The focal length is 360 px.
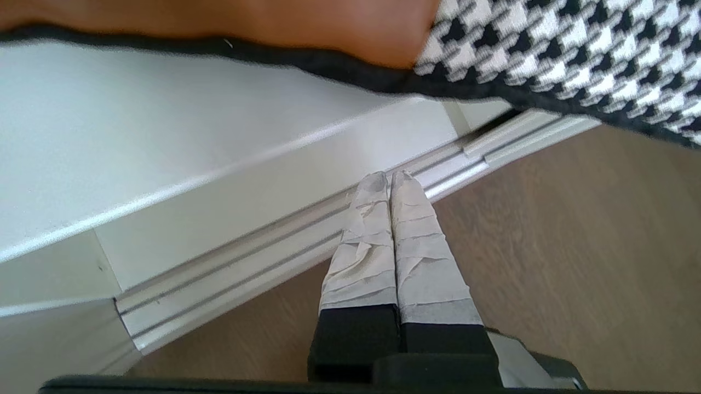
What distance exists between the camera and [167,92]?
22.3cm

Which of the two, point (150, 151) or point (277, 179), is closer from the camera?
point (150, 151)

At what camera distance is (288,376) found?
0.720 metres

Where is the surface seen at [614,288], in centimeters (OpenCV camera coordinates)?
(72.8, 23.5, 97.9)

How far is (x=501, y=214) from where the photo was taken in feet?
3.099

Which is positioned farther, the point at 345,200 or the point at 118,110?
the point at 345,200

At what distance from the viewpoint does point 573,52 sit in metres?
0.191

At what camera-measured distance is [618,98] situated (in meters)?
0.211

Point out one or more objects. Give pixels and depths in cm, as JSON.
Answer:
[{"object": "houndstooth", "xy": [574, 50], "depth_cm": 19.1}, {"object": "floor track", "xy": [273, 258], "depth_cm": 69.1}]

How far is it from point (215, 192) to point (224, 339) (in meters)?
0.286

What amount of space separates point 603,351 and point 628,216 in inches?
16.09

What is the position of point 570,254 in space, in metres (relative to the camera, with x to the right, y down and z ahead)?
(0.597, 0.139, 0.964)

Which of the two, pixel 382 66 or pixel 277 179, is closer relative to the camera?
pixel 382 66

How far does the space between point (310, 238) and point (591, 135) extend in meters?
0.968

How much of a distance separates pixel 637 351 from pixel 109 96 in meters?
1.279

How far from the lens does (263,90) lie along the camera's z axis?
0.799 ft

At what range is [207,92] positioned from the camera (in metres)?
0.231

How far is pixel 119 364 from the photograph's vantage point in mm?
547
